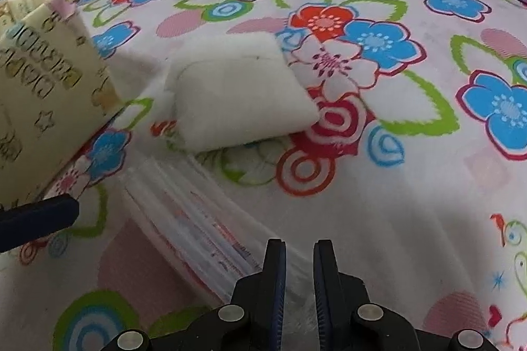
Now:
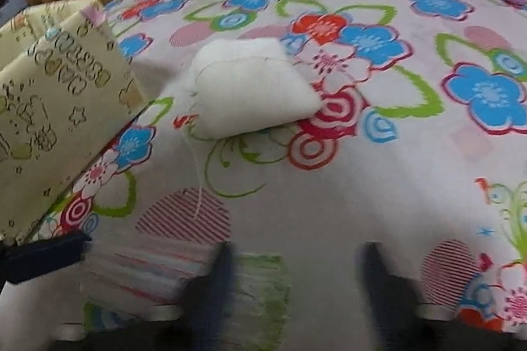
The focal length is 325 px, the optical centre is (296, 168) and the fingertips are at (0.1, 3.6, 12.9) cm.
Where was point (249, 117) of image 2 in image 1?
[231, 128]
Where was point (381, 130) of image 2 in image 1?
[387, 152]
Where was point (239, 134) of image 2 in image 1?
[220, 148]
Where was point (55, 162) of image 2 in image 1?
[21, 173]
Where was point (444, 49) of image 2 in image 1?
[460, 53]
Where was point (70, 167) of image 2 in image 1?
[38, 177]
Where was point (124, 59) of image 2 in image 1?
[101, 53]
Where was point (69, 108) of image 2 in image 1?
[35, 113]
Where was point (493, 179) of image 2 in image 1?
[510, 215]
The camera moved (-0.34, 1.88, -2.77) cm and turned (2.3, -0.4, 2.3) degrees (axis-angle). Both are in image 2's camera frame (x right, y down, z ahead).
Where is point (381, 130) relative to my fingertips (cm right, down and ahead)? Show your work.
Match in image 1: (387, 152)
Lens distortion: small
Corrected for the turn = (387, 152) rotated by (-2.3, 0.4, -2.3) degrees = (389, 161)
Shift in y = 161 − 130 = 31 px
Pixels from centre = 161 − 168 = -7 px
Depth = (focal length × move down − pixels from centre × move ahead) ÷ shift = (325 × 1.88 − (-7) × (-2.77)) ÷ 31 = (611 − 19.39) ÷ 31 = 591.61 ÷ 31 = 19.1 cm
Right of the camera = (x − centre x) × depth ÷ focal length = (381 − 296) × 19.1 ÷ 325 = 5.0 cm
Down from the camera = (y − centre y) × depth ÷ focal length = (130 − 168) × 19.1 ÷ 325 = -2.2 cm
Offset = (right, down, depth) − fingertips = (5.0, -2.2, 19.1) − (0.1, 3.6, 12.9) = (4.9, -5.8, 6.2) cm
Would closing now pinch that exact spot? no
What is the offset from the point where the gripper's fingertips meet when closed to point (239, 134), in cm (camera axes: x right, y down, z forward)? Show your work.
Match in image 1: (220, 148)
Lens distortion: small
Corrected for the turn = (220, 148) rotated by (-2.3, 0.4, -2.3) degrees = (222, 164)
Shift in y = 164 − 134 = 30 px
Pixels from centre = 164 − 168 = -4 px
Depth = (focal length × move down − pixels from centre × move ahead) ÷ shift = (325 × 1.88 − (-4) × (-2.77)) ÷ 30 = (611 − 11.08) ÷ 30 = 599.92 ÷ 30 = 20.0 cm
Right of the camera = (x − centre x) × depth ÷ focal length = (239 − 296) × 20.0 ÷ 325 = -3.5 cm
Down from the camera = (y − centre y) × depth ÷ focal length = (134 − 168) × 20.0 ÷ 325 = -2.1 cm
Offset = (right, down, depth) − fingertips = (-3.5, -2.1, 20.0) − (0.1, 3.6, 12.9) = (-3.6, -5.7, 7.1) cm
Would closing now pinch that exact spot? no
